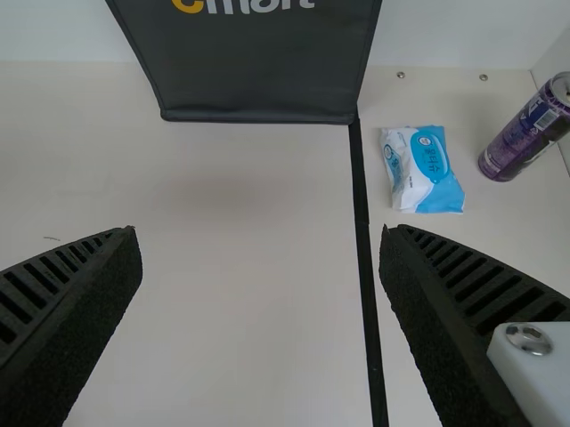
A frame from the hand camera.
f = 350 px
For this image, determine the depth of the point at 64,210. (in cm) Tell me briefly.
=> Looks like 47.4 centimetres.
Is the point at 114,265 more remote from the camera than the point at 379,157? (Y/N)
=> N
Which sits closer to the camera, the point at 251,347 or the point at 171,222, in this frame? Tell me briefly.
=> Going with the point at 251,347.
